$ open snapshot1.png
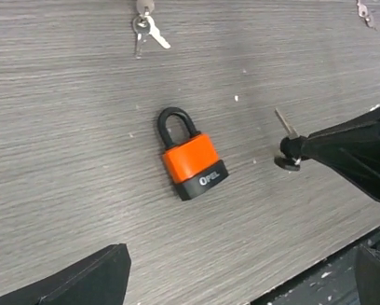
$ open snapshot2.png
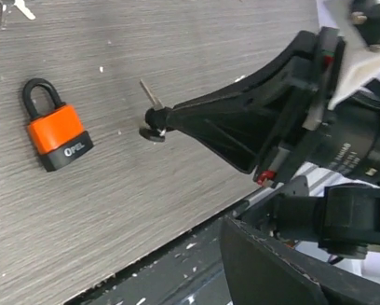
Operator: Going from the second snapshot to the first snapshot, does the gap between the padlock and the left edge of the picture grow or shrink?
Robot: Grow
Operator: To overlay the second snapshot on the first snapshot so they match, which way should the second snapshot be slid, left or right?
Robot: Right
